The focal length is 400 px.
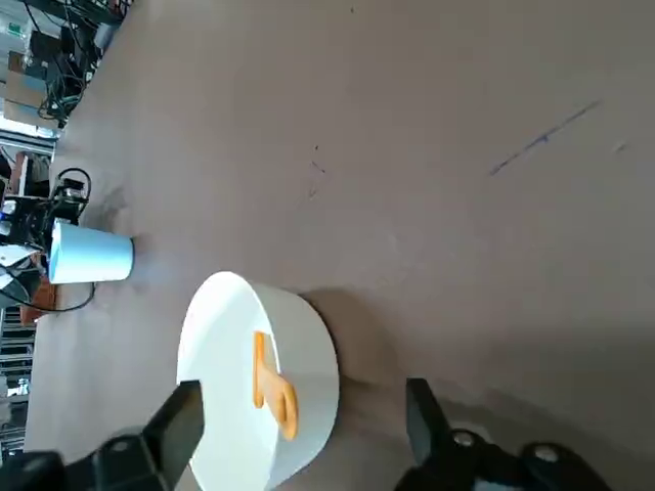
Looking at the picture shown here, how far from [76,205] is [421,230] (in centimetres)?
60.4

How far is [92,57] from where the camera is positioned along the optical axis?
37.64 inches

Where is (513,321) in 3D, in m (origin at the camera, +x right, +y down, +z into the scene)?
(0.066, 0.027, 0.142)

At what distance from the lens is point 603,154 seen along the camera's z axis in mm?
125

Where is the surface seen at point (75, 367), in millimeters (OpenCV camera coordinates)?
(-479, 228, 741)

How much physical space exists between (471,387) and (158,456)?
0.363ft

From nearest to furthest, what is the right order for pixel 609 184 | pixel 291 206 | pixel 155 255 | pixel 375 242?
1. pixel 609 184
2. pixel 375 242
3. pixel 291 206
4. pixel 155 255

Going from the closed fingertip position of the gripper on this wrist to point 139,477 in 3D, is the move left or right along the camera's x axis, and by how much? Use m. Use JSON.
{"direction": "left", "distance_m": 0.031}

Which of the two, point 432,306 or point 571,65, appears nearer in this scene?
point 571,65

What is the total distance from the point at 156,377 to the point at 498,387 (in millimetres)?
374

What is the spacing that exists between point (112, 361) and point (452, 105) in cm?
56.2

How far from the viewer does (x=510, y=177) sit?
0.485 feet

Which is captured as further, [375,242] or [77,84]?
[77,84]

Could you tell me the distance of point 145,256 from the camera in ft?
1.565

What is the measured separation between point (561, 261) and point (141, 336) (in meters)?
0.455

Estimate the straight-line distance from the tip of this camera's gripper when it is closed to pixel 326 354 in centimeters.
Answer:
4.4

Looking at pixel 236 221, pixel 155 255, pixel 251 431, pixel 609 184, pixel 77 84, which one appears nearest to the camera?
pixel 609 184

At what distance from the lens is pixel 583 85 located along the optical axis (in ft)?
0.430

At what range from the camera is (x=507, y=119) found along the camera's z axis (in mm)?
151

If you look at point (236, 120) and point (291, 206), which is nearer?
point (291, 206)

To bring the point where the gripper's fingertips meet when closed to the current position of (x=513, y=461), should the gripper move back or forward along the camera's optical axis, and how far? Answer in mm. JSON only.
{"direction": "back", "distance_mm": 59}

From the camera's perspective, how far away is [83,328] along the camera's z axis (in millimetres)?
717

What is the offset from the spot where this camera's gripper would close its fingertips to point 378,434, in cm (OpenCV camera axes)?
(3.1, 3.2, 2.8)

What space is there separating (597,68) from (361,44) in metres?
0.126

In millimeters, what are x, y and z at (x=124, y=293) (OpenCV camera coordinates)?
(-278, 62, 535)

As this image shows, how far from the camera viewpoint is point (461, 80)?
0.168m

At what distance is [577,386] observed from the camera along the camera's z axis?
12.4 cm
